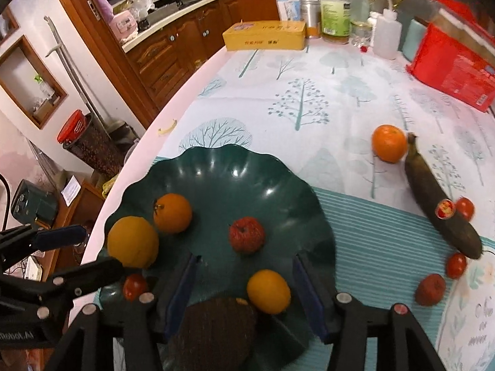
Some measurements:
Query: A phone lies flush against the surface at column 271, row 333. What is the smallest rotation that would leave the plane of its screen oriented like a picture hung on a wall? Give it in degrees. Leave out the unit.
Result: 72
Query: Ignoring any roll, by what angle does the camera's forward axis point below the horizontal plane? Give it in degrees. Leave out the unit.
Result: 58
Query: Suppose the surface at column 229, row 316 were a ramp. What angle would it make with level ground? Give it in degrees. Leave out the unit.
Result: 34
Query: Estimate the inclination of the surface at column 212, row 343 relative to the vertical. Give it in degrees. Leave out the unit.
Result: 76
